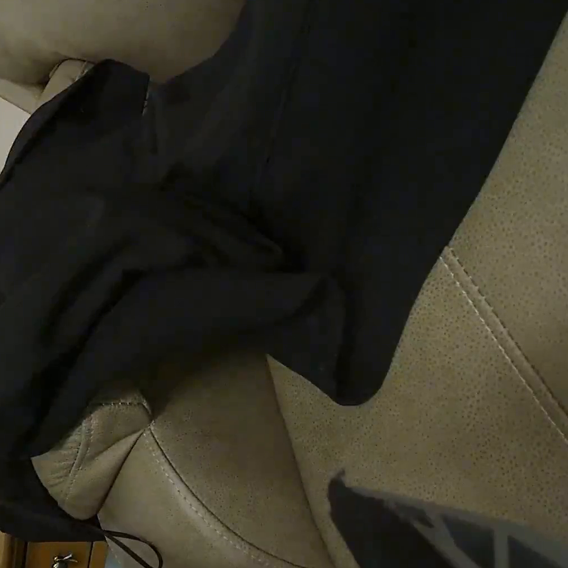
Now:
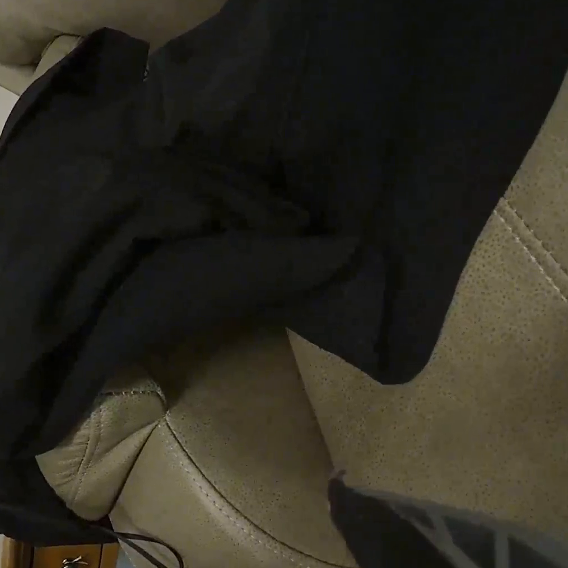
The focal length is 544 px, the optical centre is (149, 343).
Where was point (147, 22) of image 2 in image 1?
[149, 54]
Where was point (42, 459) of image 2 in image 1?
[37, 461]
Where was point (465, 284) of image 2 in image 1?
[413, 321]
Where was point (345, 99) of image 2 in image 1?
[315, 151]
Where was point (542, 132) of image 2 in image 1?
[483, 191]
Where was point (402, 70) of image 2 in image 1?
[363, 131]
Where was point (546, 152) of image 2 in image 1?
[485, 209]
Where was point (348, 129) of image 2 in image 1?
[316, 178]
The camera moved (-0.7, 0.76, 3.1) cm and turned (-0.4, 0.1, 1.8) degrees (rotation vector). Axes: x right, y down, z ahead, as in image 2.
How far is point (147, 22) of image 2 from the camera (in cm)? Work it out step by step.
Same point in image 1: (149, 54)
Lens distortion: too large to triangulate
Depth by eye ≈ 49.6 cm
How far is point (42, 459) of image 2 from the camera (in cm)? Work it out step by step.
Same point in image 1: (37, 461)
Lens distortion: small
With the camera's turn undone = (37, 461) rotated by (0.4, -0.1, -1.8) degrees = (40, 461)
Shift in x = 40 - 42 = -2 px, too small to triangulate
Depth by eye ≈ 33.1 cm
